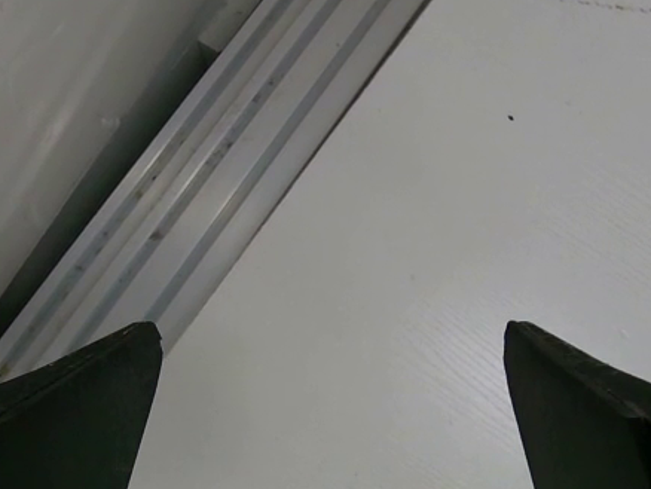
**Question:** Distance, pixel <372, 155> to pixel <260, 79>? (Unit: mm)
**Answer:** Pixel <260, 79> lies at a distance from pixel <372, 155> of about 103mm.

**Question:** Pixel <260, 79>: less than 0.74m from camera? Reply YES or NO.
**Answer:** YES.

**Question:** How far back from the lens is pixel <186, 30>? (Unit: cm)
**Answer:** The camera is separated from pixel <186, 30> by 47cm.

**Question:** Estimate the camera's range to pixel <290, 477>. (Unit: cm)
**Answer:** In camera coordinates, pixel <290, 477> has a depth of 37cm.

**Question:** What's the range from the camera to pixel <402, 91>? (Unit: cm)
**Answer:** From where the picture was taken, pixel <402, 91> is about 42cm away.

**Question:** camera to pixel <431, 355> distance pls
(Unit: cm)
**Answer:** In this image, the depth of pixel <431, 355> is roughly 39cm.

